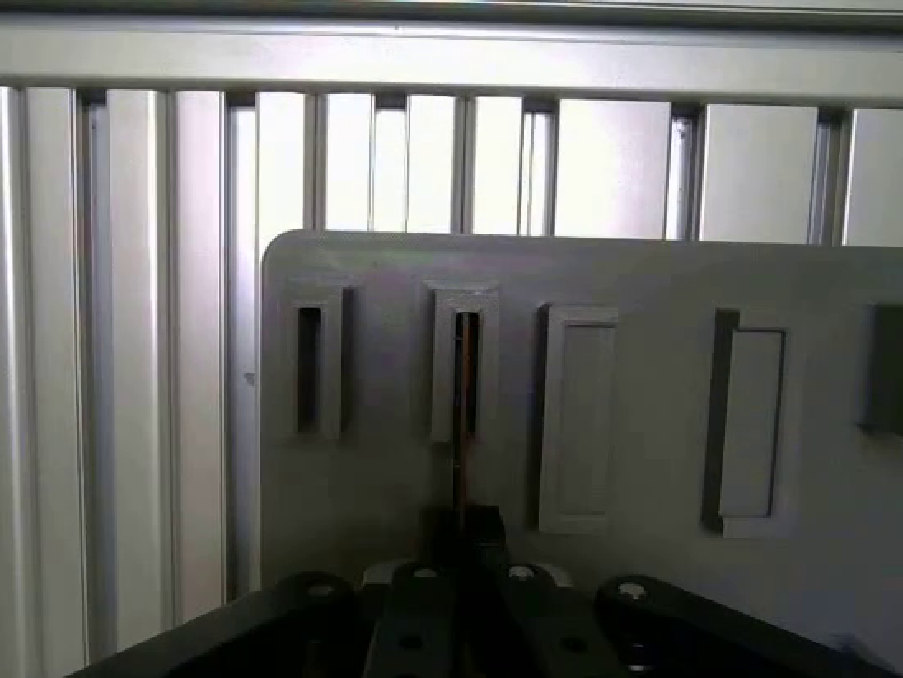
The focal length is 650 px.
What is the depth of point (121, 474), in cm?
18.0
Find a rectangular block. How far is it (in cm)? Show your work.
Position in the image: (757, 183)
Opposite edges: (753, 241), (761, 106)
Size in pixels = √((761 - 753)² + (241 - 106)²) = 135 px
Real size ≈ 3.6 cm
Depth = focal length · real size / size in pixels = 650 · 3.6 / 135 = 17.3 cm
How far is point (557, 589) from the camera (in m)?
0.112
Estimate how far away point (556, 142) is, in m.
0.172
